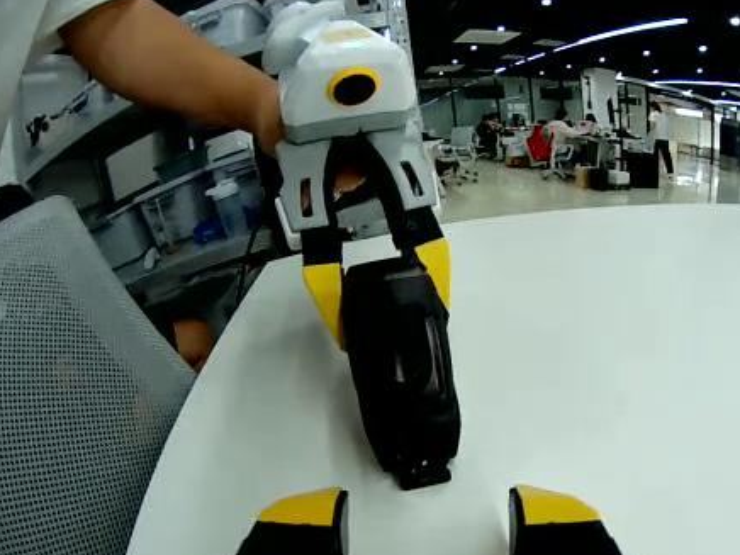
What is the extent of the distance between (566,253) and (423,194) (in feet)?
0.78

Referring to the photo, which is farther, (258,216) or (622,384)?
(258,216)

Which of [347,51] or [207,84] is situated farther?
[207,84]

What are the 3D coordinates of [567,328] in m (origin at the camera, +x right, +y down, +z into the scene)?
(0.143, 0.035, 0.231)

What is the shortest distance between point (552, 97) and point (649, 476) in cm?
662.3

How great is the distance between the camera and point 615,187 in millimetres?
3803

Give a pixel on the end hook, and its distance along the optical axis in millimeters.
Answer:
(420, 476), 142 millimeters

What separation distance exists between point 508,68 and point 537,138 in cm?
165.3

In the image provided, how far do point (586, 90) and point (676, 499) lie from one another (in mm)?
6541

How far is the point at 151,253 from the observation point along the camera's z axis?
1120 millimetres

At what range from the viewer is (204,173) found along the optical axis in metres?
1.19

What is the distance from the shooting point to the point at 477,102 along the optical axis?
5.50 m

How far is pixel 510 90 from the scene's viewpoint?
530.1 cm

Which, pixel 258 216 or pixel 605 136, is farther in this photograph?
pixel 605 136

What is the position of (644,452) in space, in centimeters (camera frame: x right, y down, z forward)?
(13.0, 8.3, 12.0)

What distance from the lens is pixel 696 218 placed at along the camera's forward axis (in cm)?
42.1

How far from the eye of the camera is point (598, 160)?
4.01 metres

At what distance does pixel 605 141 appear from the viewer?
3.90 metres
